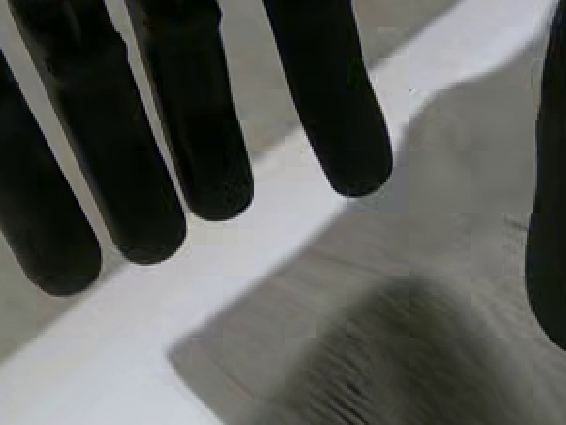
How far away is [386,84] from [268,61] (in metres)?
0.12

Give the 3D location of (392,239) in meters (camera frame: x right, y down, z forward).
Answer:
(0.058, 0.015, 0.401)

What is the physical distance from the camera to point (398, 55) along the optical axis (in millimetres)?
747

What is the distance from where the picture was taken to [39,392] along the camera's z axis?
547 mm

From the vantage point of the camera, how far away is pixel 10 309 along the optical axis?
68.5 cm

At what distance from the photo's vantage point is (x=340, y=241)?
442 millimetres

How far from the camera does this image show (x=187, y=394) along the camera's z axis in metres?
0.39

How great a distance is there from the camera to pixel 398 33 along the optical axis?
2.509 feet

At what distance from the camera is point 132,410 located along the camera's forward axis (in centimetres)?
41.8

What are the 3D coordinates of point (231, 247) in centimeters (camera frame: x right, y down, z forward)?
(-3.7, 2.6, 55.6)

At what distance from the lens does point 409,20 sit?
76.7 cm

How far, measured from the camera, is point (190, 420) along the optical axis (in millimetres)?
367

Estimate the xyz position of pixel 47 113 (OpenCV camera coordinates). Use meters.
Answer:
(-0.202, -0.083, 0.670)
